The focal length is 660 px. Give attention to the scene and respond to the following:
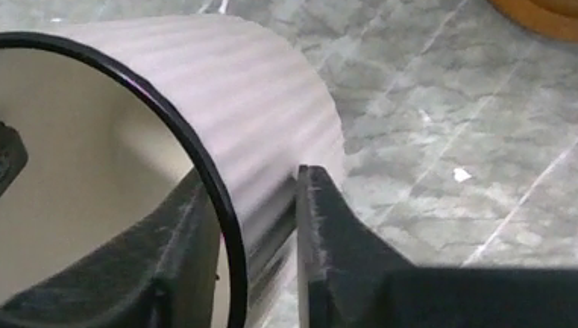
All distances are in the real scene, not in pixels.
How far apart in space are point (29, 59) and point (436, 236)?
0.198 metres

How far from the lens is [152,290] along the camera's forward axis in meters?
0.079

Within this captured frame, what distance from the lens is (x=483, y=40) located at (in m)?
0.268

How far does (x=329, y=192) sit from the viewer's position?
4.88 inches

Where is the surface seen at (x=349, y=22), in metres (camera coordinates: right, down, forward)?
(0.025, -0.059, 0.271)

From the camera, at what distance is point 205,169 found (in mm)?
121

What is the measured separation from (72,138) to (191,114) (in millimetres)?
74

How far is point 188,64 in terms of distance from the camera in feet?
0.449

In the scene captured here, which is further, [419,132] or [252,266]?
[419,132]

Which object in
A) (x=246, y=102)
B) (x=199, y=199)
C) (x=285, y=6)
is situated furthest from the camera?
(x=285, y=6)

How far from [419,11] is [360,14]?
0.96 inches

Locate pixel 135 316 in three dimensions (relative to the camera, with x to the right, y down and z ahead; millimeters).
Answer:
(-15, 15, 67)

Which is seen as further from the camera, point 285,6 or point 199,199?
point 285,6

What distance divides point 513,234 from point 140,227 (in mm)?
219

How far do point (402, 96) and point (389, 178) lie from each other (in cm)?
3.6

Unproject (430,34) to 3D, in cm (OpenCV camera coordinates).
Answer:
(5.8, -5.4, 26.9)

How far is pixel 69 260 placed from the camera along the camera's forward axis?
188mm

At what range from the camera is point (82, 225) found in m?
0.192

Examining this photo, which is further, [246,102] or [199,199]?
[246,102]

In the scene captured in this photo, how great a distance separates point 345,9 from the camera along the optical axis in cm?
27.0

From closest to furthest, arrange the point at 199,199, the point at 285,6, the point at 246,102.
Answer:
the point at 199,199 < the point at 246,102 < the point at 285,6

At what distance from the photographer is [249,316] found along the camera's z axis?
129 millimetres

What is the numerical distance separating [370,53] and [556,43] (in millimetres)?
76
